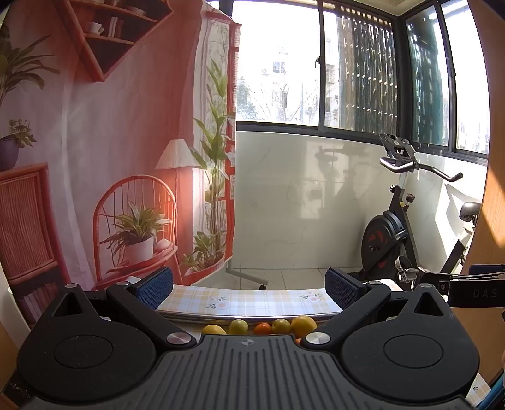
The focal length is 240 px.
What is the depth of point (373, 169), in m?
1.528
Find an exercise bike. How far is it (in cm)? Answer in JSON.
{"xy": [388, 245], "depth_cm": 121.0}
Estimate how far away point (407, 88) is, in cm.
140.2
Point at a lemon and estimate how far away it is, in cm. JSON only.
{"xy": [302, 325], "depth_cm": 48.2}
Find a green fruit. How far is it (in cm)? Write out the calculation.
Pixel: (239, 326)
Opposite edges: (228, 327), (248, 327)
Apparent size = 248 − 228 = 20 px
True size ≈ 4.3 cm
Depth = focal length × true size / apparent size = 240 × 4.3 / 20 = 51.6 cm
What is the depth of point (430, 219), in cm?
116.7
